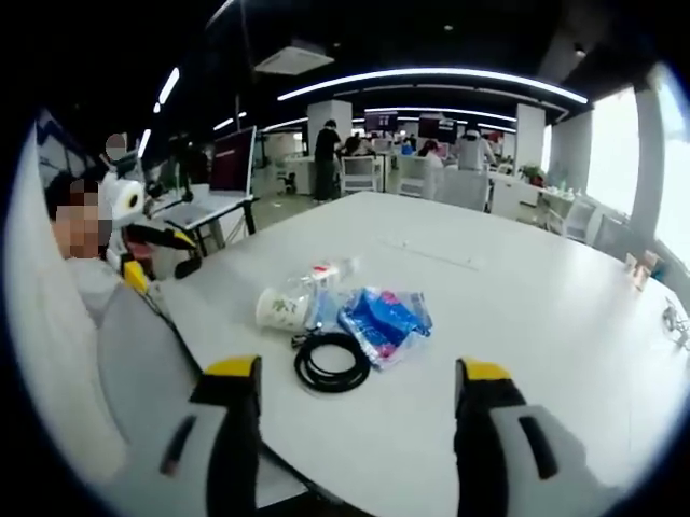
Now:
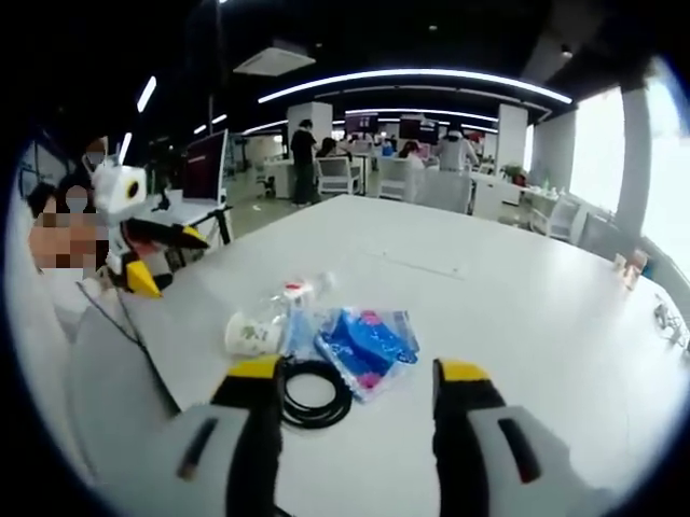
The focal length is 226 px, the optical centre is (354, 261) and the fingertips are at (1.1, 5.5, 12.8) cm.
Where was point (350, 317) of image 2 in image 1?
[372, 295]
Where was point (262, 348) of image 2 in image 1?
[291, 320]
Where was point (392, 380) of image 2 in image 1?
[407, 351]
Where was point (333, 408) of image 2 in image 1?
[353, 374]
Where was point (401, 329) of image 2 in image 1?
[417, 308]
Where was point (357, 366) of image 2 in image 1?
[376, 338]
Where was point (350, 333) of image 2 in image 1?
[371, 309]
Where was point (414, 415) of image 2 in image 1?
[427, 384]
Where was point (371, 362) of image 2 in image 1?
[389, 334]
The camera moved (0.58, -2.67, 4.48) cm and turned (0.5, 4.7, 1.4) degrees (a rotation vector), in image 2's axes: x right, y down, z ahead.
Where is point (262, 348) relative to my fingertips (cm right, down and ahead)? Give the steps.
In image 1: (291, 320)
Lens distortion: too large to triangulate
Depth by eye ≈ 29.4 cm
Right of the camera ≈ -13.5 cm
Down from the camera ≈ 12.7 cm
From the fingertips = (right, down, depth) - fingertips = (-13.5, 12.7, 29.4) - (1.1, 5.5, 12.8) = (-14.6, 7.2, 16.6) cm
Would closing now pinch that exact spot? no
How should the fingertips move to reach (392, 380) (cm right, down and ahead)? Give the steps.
In image 1: (407, 351)
Lens distortion: too large to triangulate
Depth by eye ≈ 29.3 cm
Right of the camera ≈ 5.4 cm
Down from the camera ≈ 17.3 cm
From the fingertips = (right, down, depth) - fingertips = (5.4, 17.3, 29.3) - (1.1, 5.5, 12.8) = (4.3, 11.8, 16.5) cm
Would closing now pinch that exact spot? no
